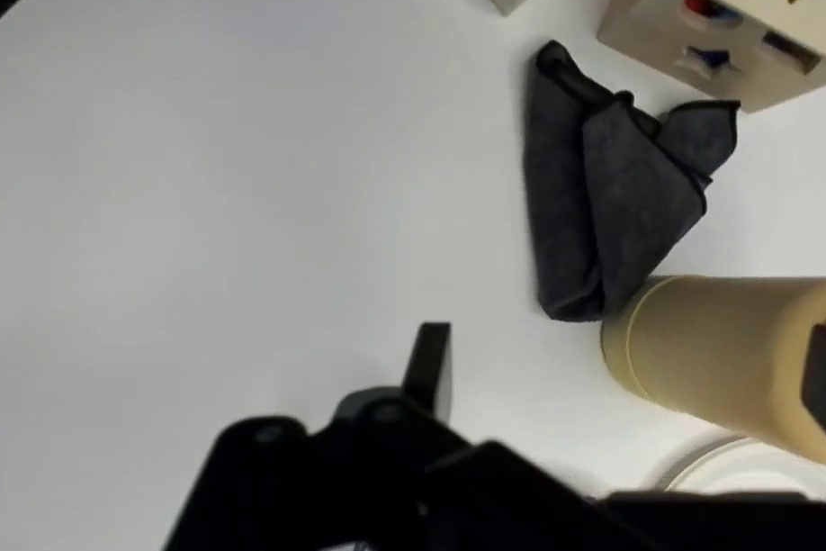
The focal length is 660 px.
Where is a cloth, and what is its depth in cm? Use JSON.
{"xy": [623, 167], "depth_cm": 44.6}
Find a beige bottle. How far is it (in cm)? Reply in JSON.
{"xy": [706, 339], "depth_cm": 35.0}
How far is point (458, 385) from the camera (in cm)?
45.9
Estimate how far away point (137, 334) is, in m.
0.41
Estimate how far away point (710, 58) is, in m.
0.48
